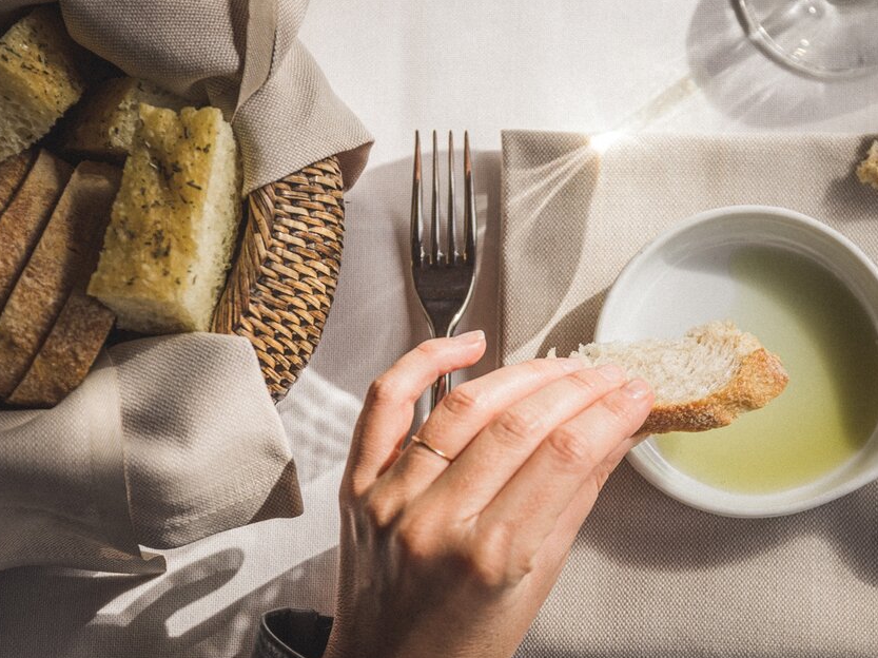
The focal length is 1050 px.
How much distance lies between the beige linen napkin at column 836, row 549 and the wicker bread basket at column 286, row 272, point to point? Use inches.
Approximately 8.6 inches.

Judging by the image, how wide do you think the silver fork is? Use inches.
Approximately 0.9 inches.

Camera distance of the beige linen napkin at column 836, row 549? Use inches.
Approximately 15.2 inches.

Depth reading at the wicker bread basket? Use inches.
Approximately 13.0 inches.

